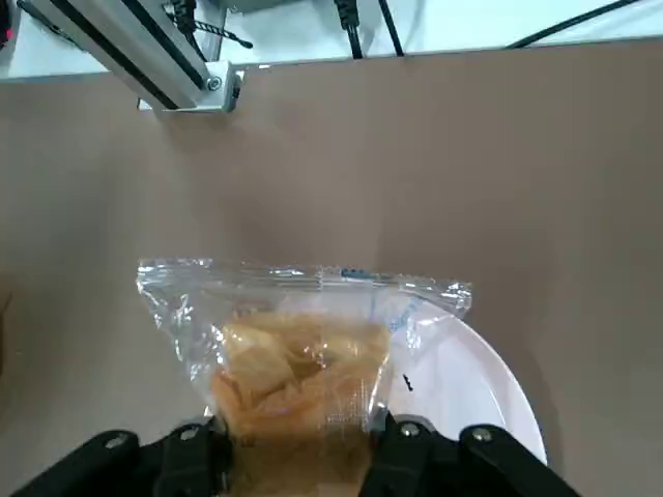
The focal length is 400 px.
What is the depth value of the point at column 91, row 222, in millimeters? 306mm
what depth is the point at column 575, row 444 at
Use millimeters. 209mm
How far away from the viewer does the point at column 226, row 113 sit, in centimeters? 30.2cm
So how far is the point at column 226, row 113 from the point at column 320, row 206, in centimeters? 10.9cm
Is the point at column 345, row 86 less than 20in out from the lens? yes
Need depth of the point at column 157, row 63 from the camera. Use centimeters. 26.1cm
